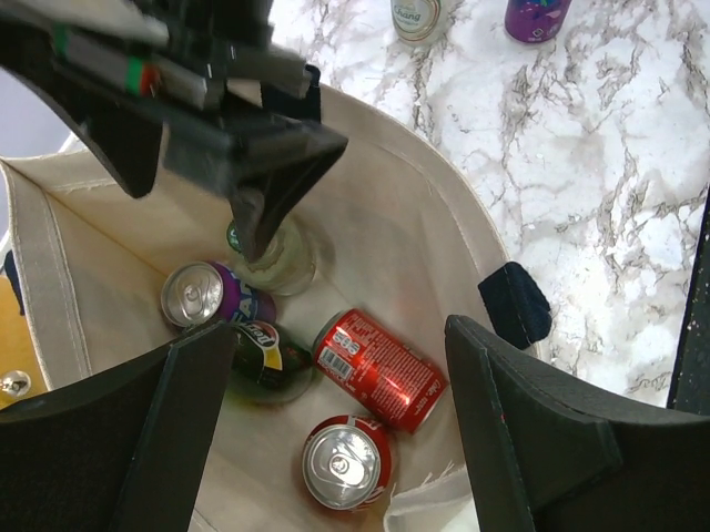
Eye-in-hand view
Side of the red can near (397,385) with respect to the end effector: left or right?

right

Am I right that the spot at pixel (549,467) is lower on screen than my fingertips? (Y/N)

Y

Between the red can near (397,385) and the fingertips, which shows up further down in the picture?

the red can near (397,385)

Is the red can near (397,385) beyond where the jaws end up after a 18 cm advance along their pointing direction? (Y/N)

N

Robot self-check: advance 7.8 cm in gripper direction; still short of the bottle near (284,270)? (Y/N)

Y

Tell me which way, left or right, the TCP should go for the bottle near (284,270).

left

